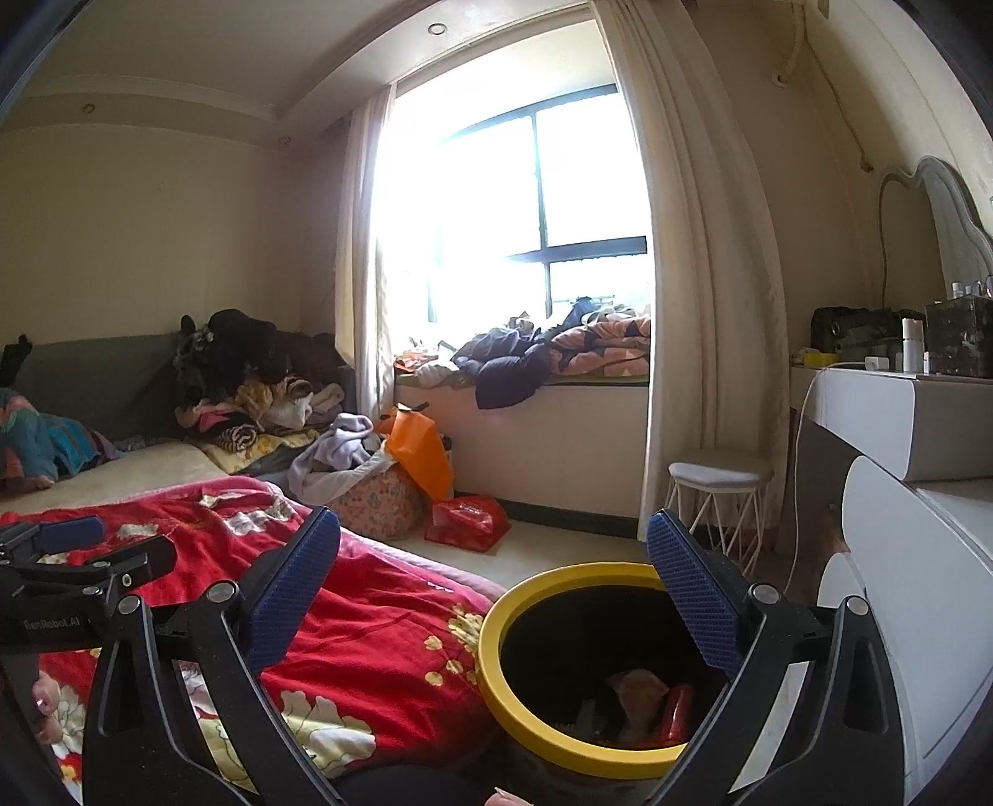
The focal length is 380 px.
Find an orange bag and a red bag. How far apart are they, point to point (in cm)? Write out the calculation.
Orange bag: at (415, 446), depth ≈ 162.1 cm
Red bag: at (470, 521), depth ≈ 154.3 cm
Gap in the image plane ≈ 39.3 cm
Depth gap = 162.1 − 154.3 = 7.8 cm
Total distance = √(gap in the image plane² + depth gap²) = √(39.3² + 7.8²) = 40.1 cm
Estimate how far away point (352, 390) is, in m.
1.997
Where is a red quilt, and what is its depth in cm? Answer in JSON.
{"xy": [373, 678], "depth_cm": 25.2}
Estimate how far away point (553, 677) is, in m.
0.363
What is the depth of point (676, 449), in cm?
118.0
